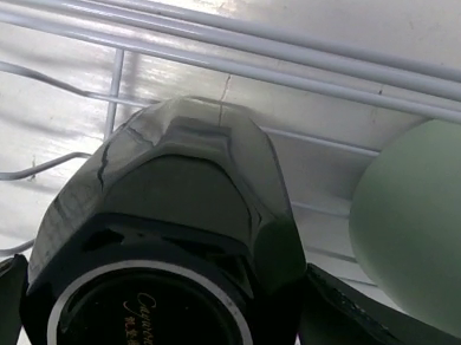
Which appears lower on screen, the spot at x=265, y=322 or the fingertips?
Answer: the spot at x=265, y=322
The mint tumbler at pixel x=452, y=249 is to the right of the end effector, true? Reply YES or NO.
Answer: YES
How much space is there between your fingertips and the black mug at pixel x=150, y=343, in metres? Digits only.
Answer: 0.046
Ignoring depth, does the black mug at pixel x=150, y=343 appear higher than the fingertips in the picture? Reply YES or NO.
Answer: NO
